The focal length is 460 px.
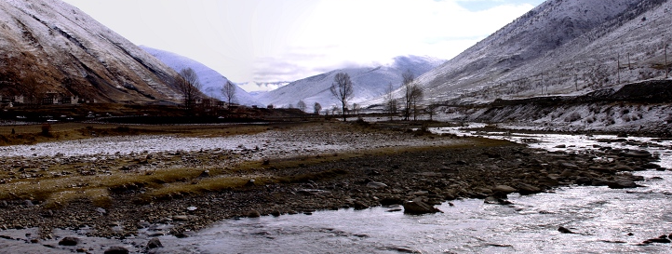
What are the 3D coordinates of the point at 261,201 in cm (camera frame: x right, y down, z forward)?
(-302, 299, 1885)

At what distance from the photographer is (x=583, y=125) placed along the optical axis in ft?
218

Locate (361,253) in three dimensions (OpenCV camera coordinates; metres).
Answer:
(0.69, 3.40, 12.64)

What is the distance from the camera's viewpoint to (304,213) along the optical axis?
1723cm

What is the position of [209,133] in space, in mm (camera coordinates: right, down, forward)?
(-15513, 778, 57189)

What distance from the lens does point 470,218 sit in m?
16.3

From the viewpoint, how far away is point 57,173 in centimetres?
2340

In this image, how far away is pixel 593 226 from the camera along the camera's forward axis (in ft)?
48.9

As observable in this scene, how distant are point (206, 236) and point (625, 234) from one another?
12508 mm

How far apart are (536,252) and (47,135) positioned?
45.6m

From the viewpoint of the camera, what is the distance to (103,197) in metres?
18.2

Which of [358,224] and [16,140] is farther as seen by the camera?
[16,140]

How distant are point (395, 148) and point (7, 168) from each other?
1034 inches

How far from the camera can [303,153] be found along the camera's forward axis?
33608mm

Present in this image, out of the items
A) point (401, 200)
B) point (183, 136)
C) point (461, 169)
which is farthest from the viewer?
point (183, 136)

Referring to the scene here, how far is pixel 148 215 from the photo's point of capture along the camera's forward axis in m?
16.3

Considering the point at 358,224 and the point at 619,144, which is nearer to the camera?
the point at 358,224

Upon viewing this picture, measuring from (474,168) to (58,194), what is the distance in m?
21.1

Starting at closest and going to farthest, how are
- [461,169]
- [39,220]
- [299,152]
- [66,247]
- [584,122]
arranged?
1. [66,247]
2. [39,220]
3. [461,169]
4. [299,152]
5. [584,122]

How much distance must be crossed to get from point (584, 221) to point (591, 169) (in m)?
12.6

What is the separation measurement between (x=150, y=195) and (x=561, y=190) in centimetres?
1792

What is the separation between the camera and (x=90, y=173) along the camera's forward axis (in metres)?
23.4

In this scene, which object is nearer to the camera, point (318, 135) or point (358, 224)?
point (358, 224)
